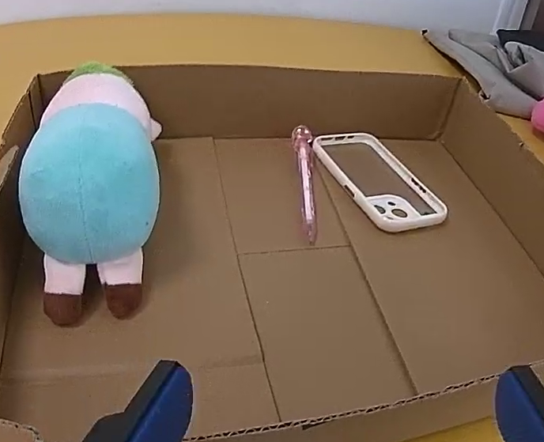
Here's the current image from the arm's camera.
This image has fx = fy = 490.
1. How far apart are the spot at (454, 1) and the spot at (250, 218) in real space, point to point?
815 mm
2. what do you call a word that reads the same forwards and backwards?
a palindrome
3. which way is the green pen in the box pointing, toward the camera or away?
the pen is actually pink, and its tip points toward the camera.
4. Is the spot at (148, 137) more distant from the camera than 400 mm?
No
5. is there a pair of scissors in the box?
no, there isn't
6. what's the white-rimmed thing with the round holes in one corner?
it's a phone case with a white frame and camera cutouts.
7. Distance from the cardboard tray at (261, 436) to the spot at (275, 171)?
297 mm
